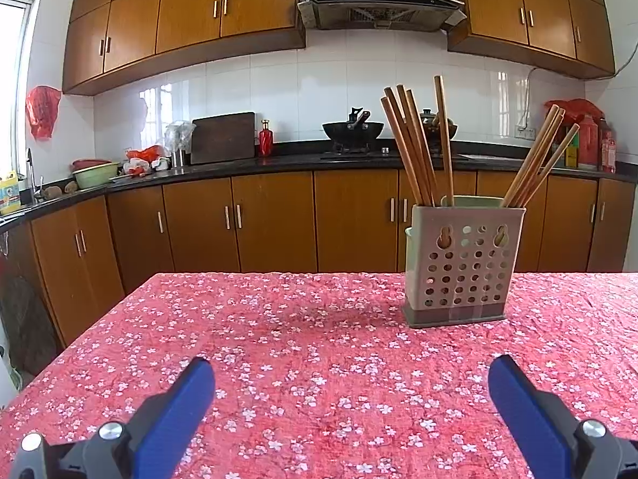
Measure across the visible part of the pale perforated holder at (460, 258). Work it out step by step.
Real size ≈ 15.6 cm
Opposite edges: (462, 323), (465, 195)
Size in pixels = √((465 − 462)² + (323 − 195)²) = 128 px
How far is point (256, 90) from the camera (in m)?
1.791
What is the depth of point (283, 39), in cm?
150.1
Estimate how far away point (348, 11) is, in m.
1.389
